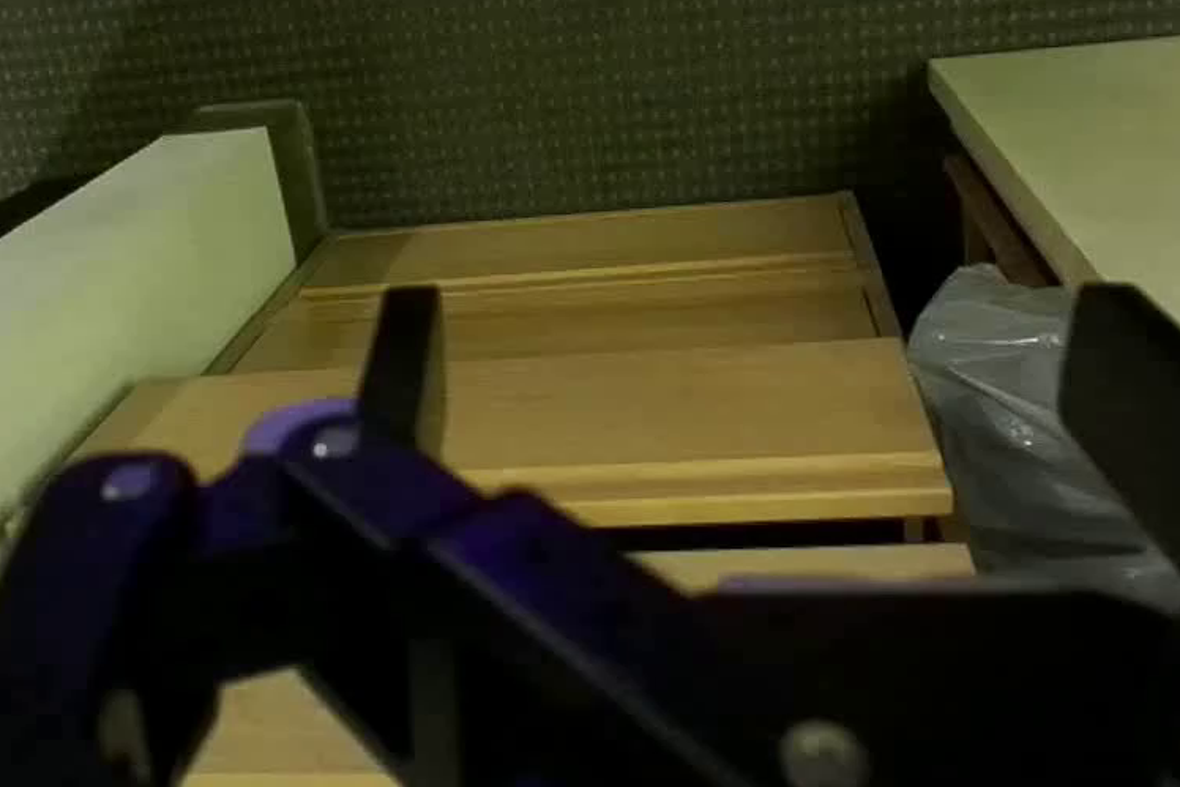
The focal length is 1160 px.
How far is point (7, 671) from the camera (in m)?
0.084
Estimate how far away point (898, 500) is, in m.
0.665
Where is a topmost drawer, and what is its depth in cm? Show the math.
Pixel: (769, 232)
Edge pixels: (314, 262), (847, 227)
Size in pixels = √((847 − 314)² + (262 − 227)²) = 534 px
Actual size ≈ 61.5 cm
Depth = focal length × actual size ÷ size in pixels = 1160 × 61.5 ÷ 534 = 133.6 cm
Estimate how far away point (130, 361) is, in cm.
99.2
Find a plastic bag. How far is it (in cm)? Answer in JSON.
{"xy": [1049, 519], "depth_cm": 82.3}
